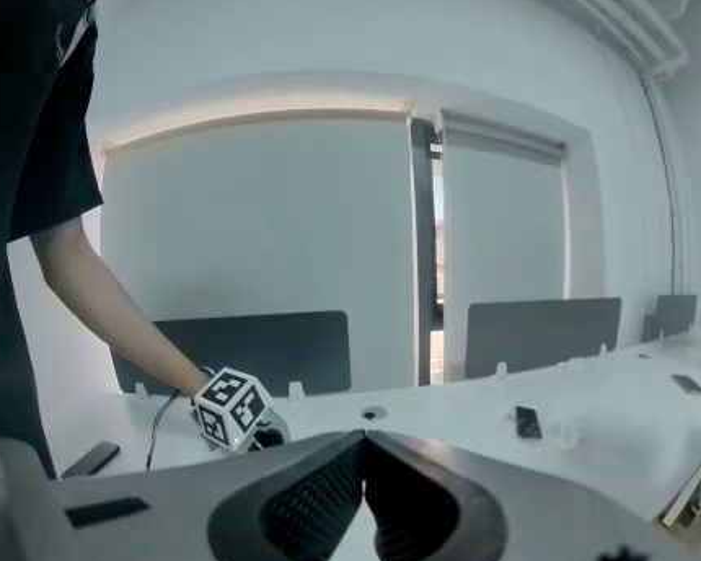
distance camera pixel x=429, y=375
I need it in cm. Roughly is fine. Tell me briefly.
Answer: Measured from the camera, pixel x=429, y=375 is 100cm away.
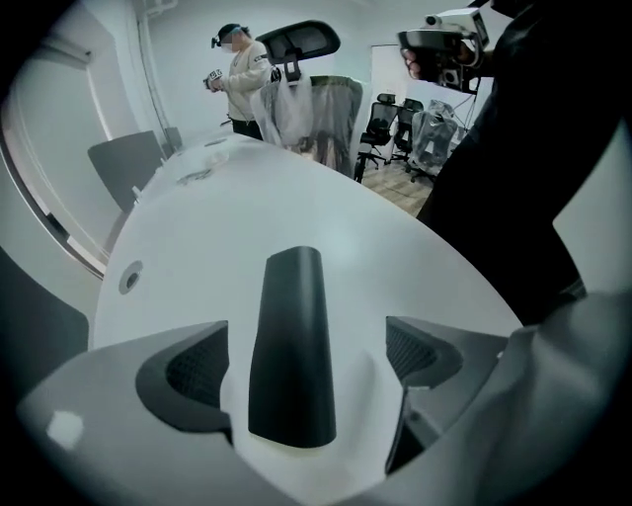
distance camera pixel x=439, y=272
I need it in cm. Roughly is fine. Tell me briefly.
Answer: Measured from the camera, pixel x=439, y=272 is 17cm away.
